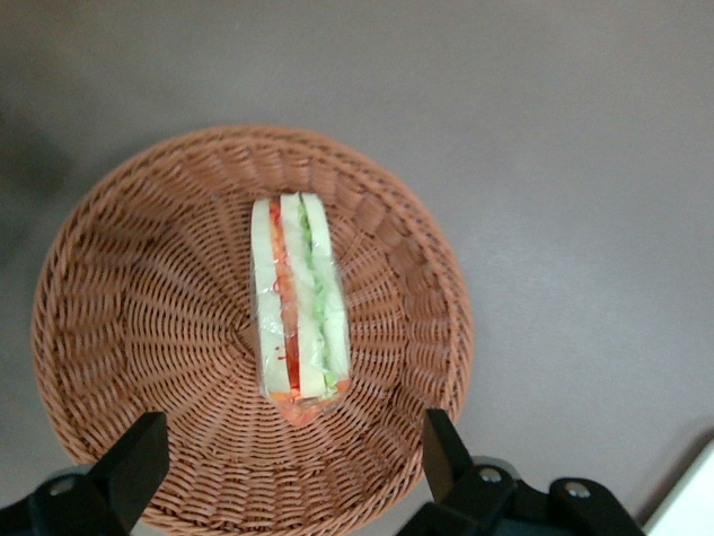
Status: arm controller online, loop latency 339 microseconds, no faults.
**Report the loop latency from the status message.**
339 microseconds

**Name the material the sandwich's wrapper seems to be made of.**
Clear plastic

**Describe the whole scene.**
A round, reddish-brown wicker basket sits on a plain grey surface with a wrapped sandwich inside it. Two black gripper fingers reach in from the bottom of the view, and part of a white object shows in the lower right corner.

**distance the basket at (130, 291) and pixel (94, 175)
In inches, please.**
3.6

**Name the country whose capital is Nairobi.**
Nairobi is the capital of Kenya.

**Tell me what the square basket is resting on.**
The basket is actually round, and it rests on a plain grey surface.

**Seen from the camera, which is farther off, the sandwich at (298, 308) or the basket at (130, 291)?**
basket

**Which is the more faraway one, pixel (345, 44) or pixel (65, 238)?**
pixel (345, 44)

**how far the sandwich at (298, 308) from pixel (511, 323)
In inches, please.**
7.4

